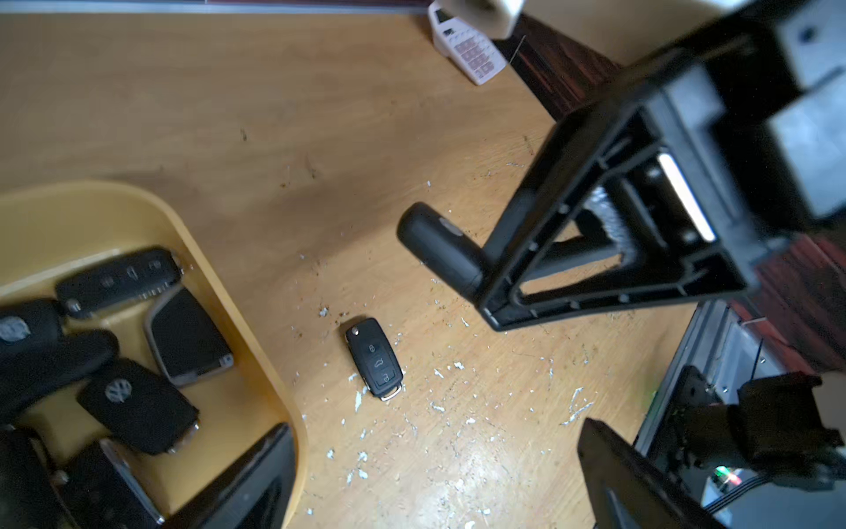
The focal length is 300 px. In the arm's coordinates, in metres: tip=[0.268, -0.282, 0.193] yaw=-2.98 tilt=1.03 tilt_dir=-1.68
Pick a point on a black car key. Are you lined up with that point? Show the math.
Black car key: pixel (374, 357)
Spot straight below the gripper: (344, 439)
Gap right in the image ≈ 0.015 m
Gap up in the image ≈ 0.060 m
Image right, in the arm's axes = (cos(yaw), sin(yaw)) = (cos(-2.98), sin(-2.98)) = (-0.987, -0.161)
Image up, in the arm's axes = (-sin(yaw), cos(yaw)) = (0.161, -0.987)
Move = gap right · image right + gap up · image up = 0.015 · (-0.987, -0.161) + 0.060 · (0.161, -0.987) = (-0.005, -0.062) m
Target = tip + move = (0.268, -0.282) + (-0.005, -0.062) = (0.263, -0.344) m
Length of the move = √((-0.005)² + (-0.062)²) = 0.062 m
Lined up (within 0.02 m)? 0.062 ≥ 0.02, so no
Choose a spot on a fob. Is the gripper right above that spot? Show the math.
Fob: pixel (139, 274)
Spot straight below the gripper: (344, 439)
Gap right in the image ≈ -0.166 m
Gap up in the image ≈ 0.101 m
Image right, in the arm's axes = (cos(yaw), sin(yaw)) = (cos(-2.98), sin(-2.98)) = (-0.987, -0.161)
Image up, in the arm's axes = (-sin(yaw), cos(yaw)) = (0.161, -0.987)
Move = gap right · image right + gap up · image up = -0.166 · (-0.987, -0.161) + 0.101 · (0.161, -0.987) = (0.180, -0.073) m
Target = tip + move = (0.268, -0.282) + (0.180, -0.073) = (0.448, -0.355) m
Length of the move = √(0.180² + (-0.073)²) = 0.194 m
Lined up (within 0.02 m)? 0.194 ≥ 0.02, so no
